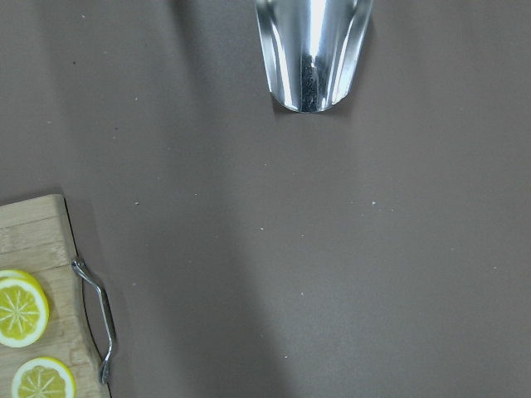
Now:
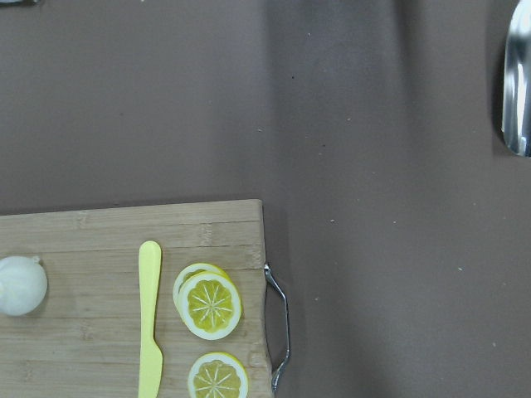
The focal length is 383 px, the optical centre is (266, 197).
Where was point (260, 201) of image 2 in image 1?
[57, 196]
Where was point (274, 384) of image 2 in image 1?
[101, 377]
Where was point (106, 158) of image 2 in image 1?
out of view
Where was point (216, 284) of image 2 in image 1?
[18, 289]
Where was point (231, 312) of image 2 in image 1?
[37, 314]
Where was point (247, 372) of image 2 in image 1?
[71, 371]
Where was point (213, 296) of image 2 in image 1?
[17, 302]
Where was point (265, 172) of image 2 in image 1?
[62, 165]
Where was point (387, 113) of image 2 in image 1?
[173, 87]
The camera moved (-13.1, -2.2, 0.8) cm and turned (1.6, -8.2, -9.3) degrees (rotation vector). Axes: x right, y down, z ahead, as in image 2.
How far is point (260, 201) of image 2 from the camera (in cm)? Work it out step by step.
Same point in image 1: (57, 196)
Lens distortion: small
Without the rotation = (57, 196) rotated by (-1.6, 8.2, 9.3) degrees = (125, 179)
Shift in x = 125 - 260 = -135 px
Pixels from centre = 125 - 266 = -141 px
Depth = (focal length * move right - pixels from centre * move ahead) / shift = (383 * (-13.1) - (-141) * 0.8) / (-135) = (-5017.3 - (-112.8)) / (-135) = -4904.5 / (-135) = 36.3 cm
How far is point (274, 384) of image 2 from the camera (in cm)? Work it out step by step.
Same point in image 1: (101, 377)
Lens distortion: small
Without the rotation = (101, 377) rotated by (-1.6, 8.2, 9.3) degrees = (135, 356)
Shift in x = 135 - 274 = -139 px
Pixels from centre = 135 - 266 = -131 px
Depth = (focal length * move right - pixels from centre * move ahead) / shift = (383 * (-13.1) - (-131) * 0.8) / (-139) = (-5017.3 - (-104.8)) / (-139) = -4912.5 / (-139) = 35.3 cm
